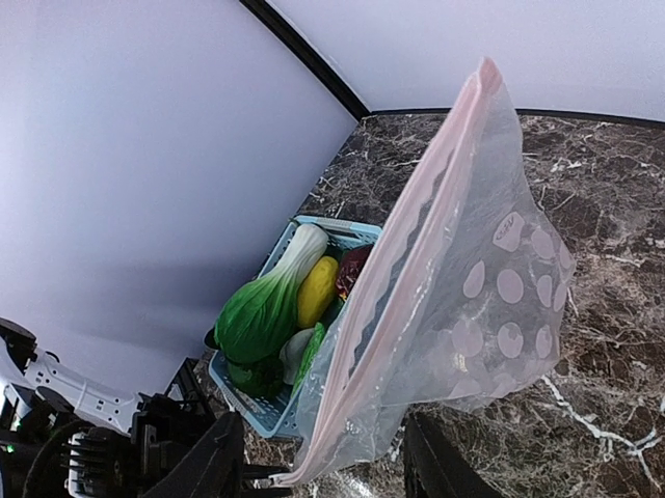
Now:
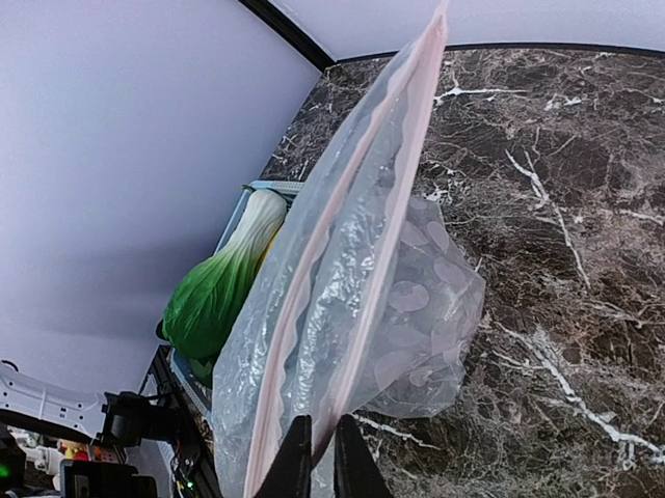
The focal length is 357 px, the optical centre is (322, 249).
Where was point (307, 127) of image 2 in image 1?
[343, 170]
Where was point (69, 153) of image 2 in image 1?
[125, 170]
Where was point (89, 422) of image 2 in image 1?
[124, 417]
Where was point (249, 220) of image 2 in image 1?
[296, 249]
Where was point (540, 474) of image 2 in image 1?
[535, 465]
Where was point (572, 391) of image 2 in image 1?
[561, 397]
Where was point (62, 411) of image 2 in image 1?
[100, 403]
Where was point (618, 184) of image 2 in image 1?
[606, 234]
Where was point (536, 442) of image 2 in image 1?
[532, 438]
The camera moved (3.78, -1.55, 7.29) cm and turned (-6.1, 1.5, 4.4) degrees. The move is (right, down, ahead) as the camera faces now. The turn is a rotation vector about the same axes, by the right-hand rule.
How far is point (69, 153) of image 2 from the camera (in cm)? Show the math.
In image 1: (125, 170)
Lens distortion: too large to triangulate
Depth ≈ 49.8 cm
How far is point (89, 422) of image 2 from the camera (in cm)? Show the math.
In image 1: (124, 417)
Lens distortion: too large to triangulate
Depth ≈ 40.4 cm
